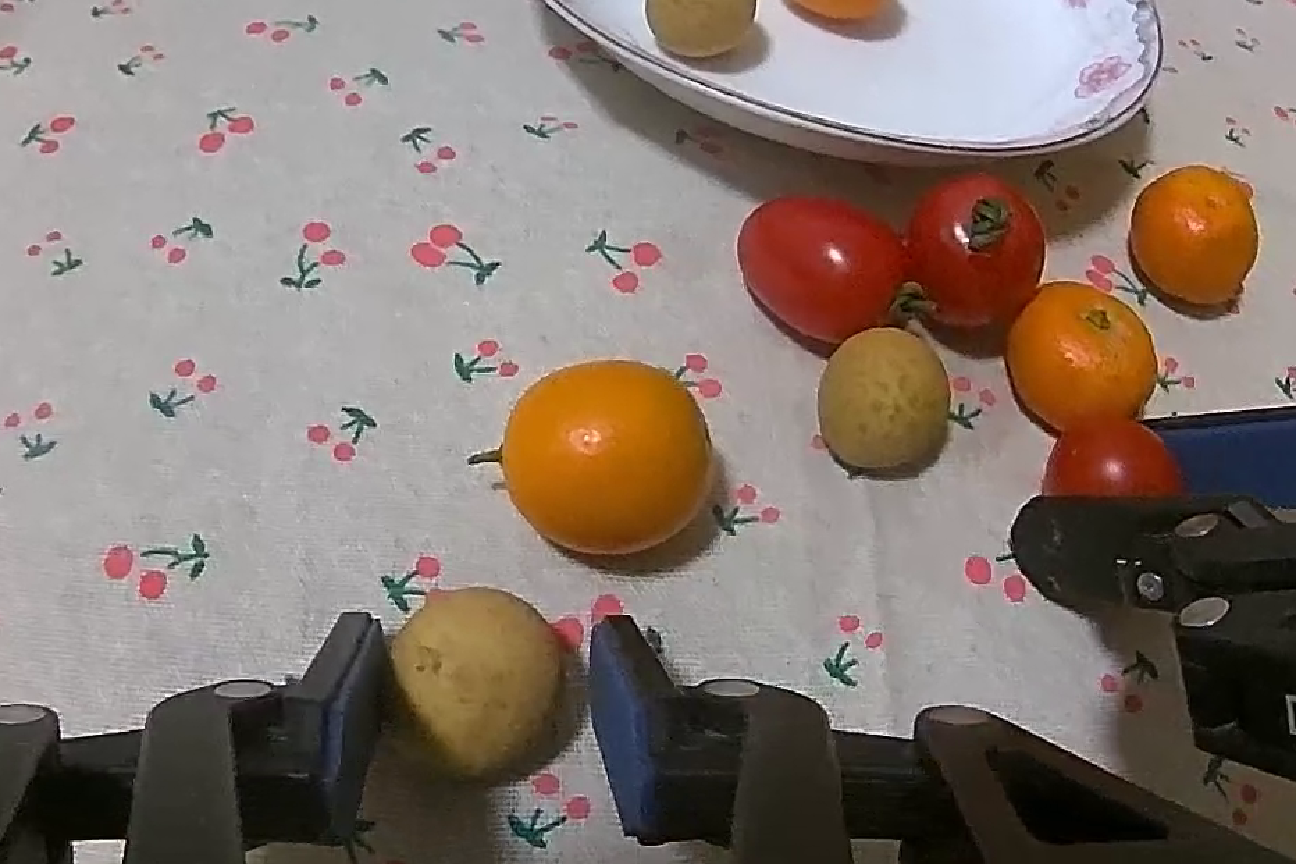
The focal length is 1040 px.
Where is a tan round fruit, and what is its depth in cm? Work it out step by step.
Location: (886, 391)
Opposite edges: (883, 327), (883, 470)
Apparent size = 470 − 327 = 143 px
Physical size ≈ 2.7 cm
Depth = focal length × physical size ÷ apparent size = 1040 × 2.7 ÷ 143 = 19.6 cm
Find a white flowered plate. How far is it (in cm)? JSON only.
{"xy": [1018, 41], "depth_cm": 25.6}
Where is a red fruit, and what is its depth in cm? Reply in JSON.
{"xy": [971, 234], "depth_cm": 18.3}
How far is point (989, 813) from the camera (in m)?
0.074
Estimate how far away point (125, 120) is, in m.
0.242
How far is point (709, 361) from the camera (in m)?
0.207
